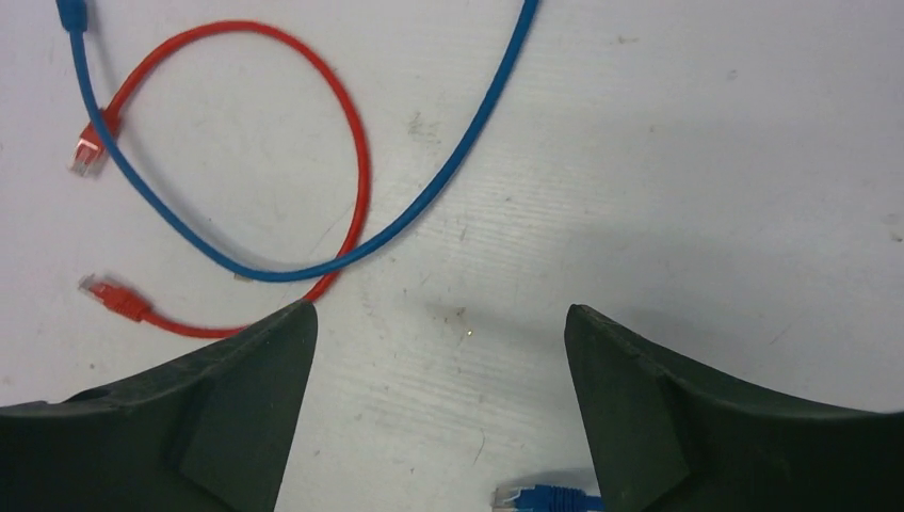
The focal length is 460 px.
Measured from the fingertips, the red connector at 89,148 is 260 millimeters away.
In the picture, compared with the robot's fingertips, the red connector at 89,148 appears higher.
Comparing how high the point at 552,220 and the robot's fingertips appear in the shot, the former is higher.
